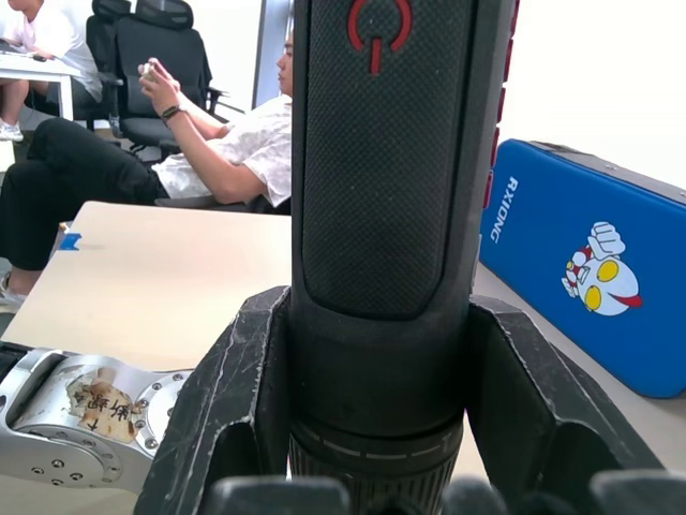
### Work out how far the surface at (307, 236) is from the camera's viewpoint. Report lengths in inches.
approximately 3 inches

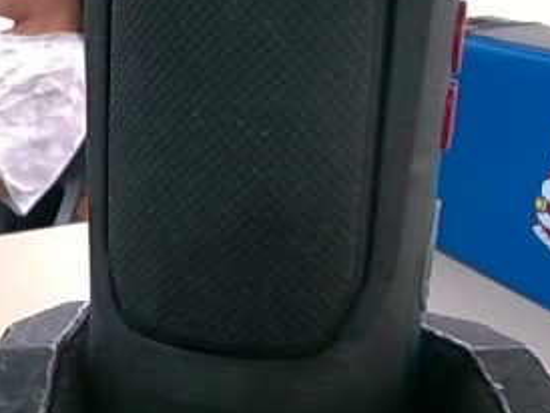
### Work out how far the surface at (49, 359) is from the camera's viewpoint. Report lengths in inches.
approximately 3 inches

